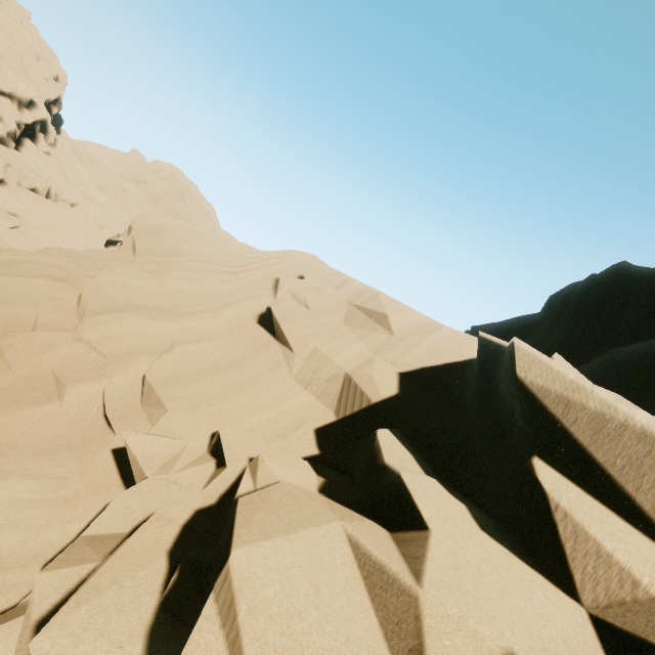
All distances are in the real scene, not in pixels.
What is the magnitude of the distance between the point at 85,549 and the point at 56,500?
5.91ft

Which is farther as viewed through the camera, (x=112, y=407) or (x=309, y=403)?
(x=112, y=407)

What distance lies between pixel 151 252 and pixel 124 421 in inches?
217

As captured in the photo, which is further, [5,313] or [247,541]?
[5,313]

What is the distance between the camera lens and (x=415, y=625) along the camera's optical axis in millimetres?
1115

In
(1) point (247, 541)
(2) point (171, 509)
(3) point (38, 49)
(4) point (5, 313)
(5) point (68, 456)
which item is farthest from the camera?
(3) point (38, 49)

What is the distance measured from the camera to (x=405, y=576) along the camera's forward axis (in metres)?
1.26

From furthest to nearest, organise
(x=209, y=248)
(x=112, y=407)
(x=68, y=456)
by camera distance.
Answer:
1. (x=209, y=248)
2. (x=112, y=407)
3. (x=68, y=456)

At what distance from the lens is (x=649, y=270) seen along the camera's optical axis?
1286 cm

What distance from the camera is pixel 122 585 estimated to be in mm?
1578

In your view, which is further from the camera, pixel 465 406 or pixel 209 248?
pixel 209 248

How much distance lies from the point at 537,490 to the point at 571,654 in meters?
0.63

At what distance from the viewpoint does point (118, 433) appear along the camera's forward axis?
384 centimetres

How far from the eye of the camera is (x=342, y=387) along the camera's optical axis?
3639 mm

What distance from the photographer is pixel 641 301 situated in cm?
1263

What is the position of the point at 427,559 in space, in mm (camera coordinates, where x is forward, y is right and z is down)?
(1365, 416, 966)

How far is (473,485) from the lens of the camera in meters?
2.23

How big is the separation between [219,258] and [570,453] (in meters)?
8.55

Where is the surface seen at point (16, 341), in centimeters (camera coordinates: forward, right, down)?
(477, -452, 20)

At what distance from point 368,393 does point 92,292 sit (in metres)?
5.18

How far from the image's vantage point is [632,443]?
1.47 metres

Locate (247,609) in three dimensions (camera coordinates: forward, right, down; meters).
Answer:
(1.10, -0.27, 0.95)

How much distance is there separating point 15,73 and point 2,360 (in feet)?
139
